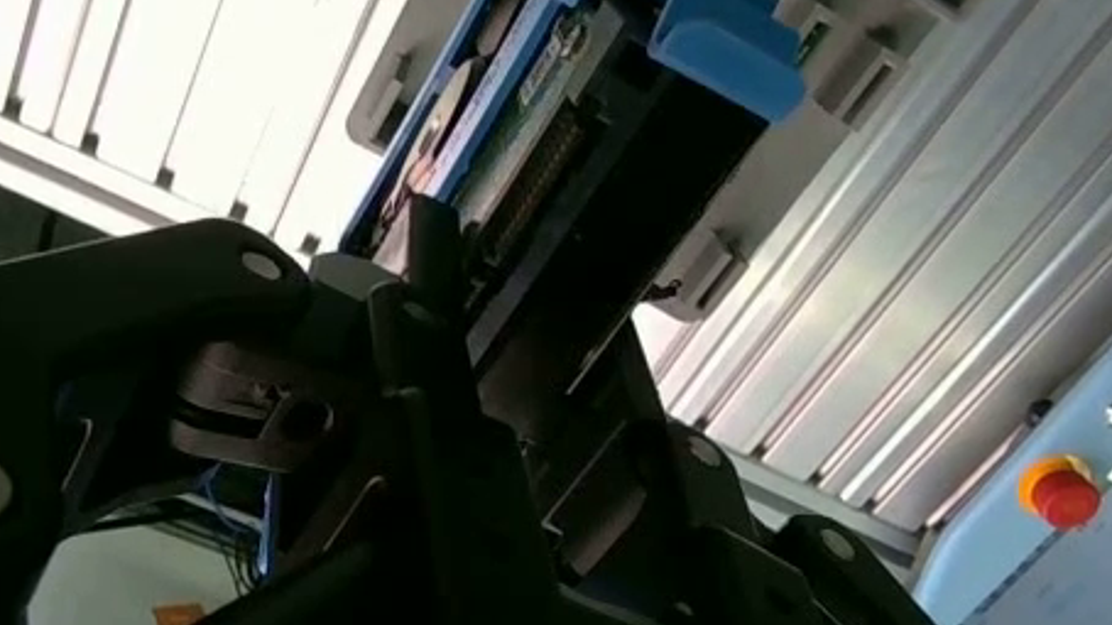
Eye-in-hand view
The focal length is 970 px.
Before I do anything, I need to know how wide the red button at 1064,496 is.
About 2.9 centimetres across.
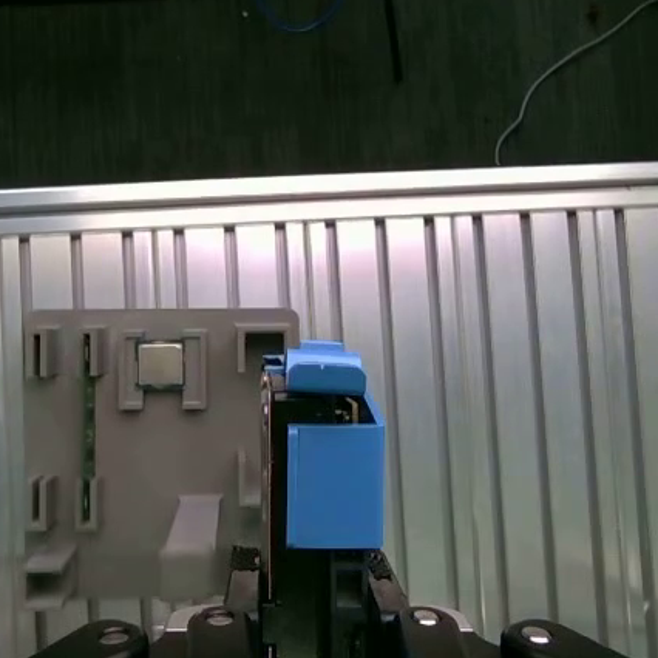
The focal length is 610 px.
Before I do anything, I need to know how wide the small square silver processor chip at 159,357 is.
About 3.3 centimetres across.
